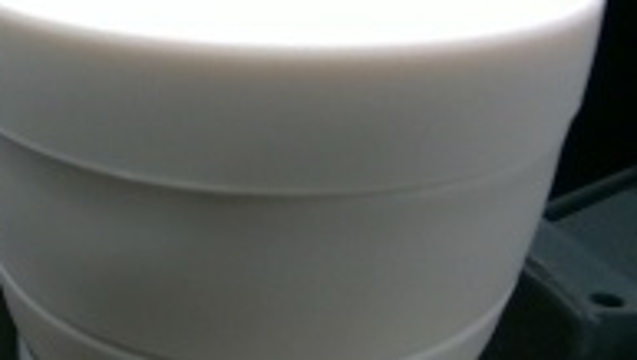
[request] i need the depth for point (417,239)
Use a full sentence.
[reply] Point (417,239) has a depth from the camera of 5.7 centimetres.
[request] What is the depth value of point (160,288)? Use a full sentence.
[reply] Point (160,288) is at a depth of 5.5 centimetres.
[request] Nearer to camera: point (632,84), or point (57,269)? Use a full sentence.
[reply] Out of point (632,84) and point (57,269), closest to the camera is point (57,269).
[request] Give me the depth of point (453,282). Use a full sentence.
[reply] From the look of it, point (453,282) is 6.2 centimetres from the camera.
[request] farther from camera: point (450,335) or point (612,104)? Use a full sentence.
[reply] Comparing point (450,335) with point (612,104), the object at greater depth is point (612,104).
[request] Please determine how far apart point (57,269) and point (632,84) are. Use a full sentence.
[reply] The direct distance between point (57,269) and point (632,84) works out to 121.9 centimetres.
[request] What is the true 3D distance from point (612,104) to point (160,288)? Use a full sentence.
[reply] The straight-line distance between point (612,104) and point (160,288) is 123.8 centimetres.
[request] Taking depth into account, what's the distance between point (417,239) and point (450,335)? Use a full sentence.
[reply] The distance separating point (417,239) and point (450,335) is roughly 1.4 centimetres.
